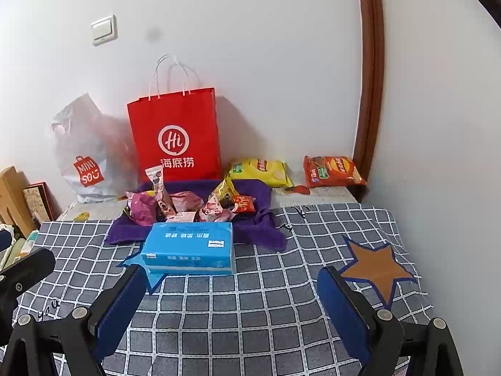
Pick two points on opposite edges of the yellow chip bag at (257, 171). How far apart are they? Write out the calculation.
True span ~ 16.3 cm
Opposite edges: (229, 170), (286, 174)
Span in the image = sqrt((286 - 229)**2 + (174 - 170)**2) = 57 px
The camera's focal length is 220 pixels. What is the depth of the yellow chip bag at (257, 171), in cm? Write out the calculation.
Depth = focal length * true span / span in the image = 220 * 16.3 / 57 = 62.9 cm
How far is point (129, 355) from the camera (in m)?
0.24
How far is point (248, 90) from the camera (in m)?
0.57
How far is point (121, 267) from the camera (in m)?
0.38
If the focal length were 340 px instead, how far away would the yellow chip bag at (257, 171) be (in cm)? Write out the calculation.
Depth = focal length * true span / span in the image = 340 * 16.3 / 57 = 97.2 cm
